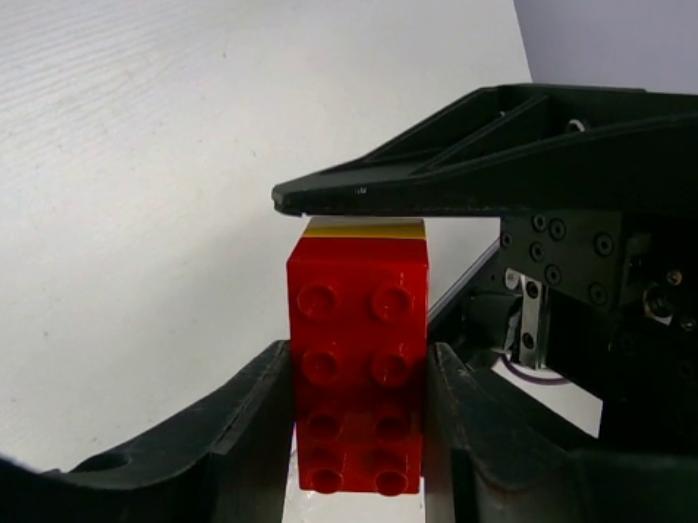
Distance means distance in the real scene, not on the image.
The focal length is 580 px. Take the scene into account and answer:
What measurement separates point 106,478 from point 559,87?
0.482 feet

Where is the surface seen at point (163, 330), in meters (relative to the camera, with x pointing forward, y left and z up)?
(0.380, 0.122, -0.045)

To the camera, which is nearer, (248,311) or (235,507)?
(235,507)

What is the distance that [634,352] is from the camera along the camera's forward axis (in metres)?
0.16

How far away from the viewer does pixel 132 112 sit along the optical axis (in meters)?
0.36

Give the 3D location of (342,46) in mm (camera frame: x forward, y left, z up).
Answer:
(474, 5, 175)

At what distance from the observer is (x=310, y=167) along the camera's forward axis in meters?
0.46

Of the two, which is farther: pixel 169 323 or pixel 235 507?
pixel 169 323

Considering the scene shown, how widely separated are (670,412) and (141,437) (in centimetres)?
13.4

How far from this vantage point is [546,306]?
0.625 ft

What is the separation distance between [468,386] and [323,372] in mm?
38

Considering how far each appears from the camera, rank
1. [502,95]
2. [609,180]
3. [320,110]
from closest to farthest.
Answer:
[609,180]
[502,95]
[320,110]

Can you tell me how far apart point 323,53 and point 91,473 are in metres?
0.44

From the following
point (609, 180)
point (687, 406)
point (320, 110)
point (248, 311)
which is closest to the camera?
point (609, 180)

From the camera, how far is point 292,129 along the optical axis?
44.4cm

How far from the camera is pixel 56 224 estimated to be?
332mm

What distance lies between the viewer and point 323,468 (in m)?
0.14

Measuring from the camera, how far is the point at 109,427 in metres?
0.36

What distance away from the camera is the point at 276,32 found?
429mm

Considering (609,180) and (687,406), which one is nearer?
(609,180)

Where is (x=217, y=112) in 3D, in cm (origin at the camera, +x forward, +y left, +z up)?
(39.9, 8.9, 10.2)

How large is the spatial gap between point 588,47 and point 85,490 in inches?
29.28
